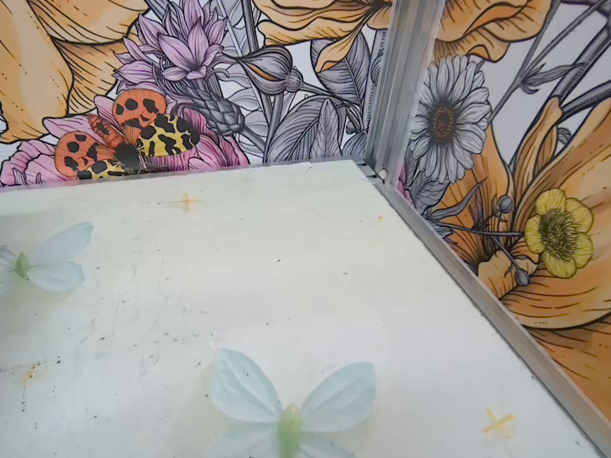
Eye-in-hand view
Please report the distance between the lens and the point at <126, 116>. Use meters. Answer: about 0.400 meters
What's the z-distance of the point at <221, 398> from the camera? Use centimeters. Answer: about 21.2 centimeters
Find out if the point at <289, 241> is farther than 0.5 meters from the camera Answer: no
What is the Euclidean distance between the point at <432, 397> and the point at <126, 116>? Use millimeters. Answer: about 381 millimeters
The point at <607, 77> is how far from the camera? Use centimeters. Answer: about 27.2 centimeters
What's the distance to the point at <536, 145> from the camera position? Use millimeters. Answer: about 324 millimeters
